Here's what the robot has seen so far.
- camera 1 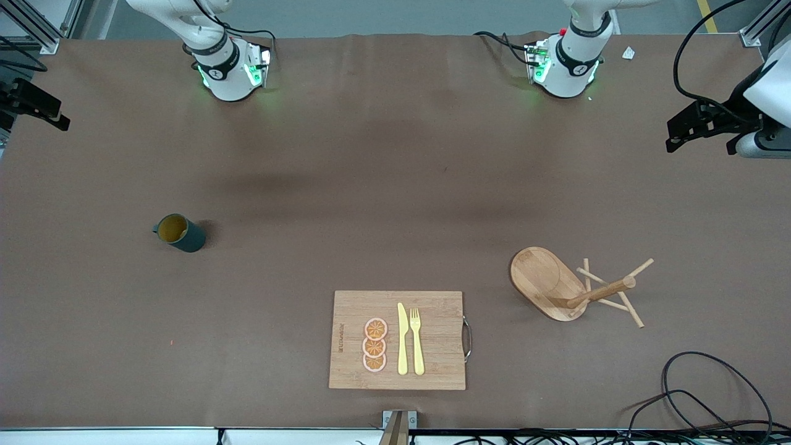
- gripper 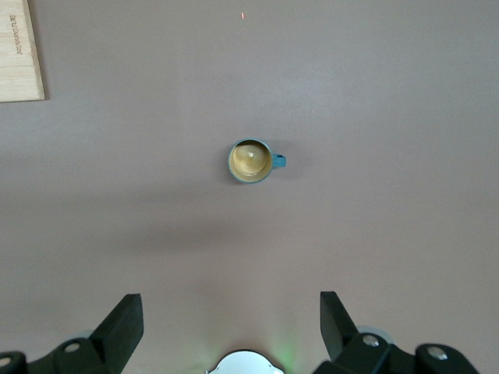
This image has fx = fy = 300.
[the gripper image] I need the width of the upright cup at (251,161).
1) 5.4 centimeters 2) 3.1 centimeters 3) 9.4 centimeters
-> 3
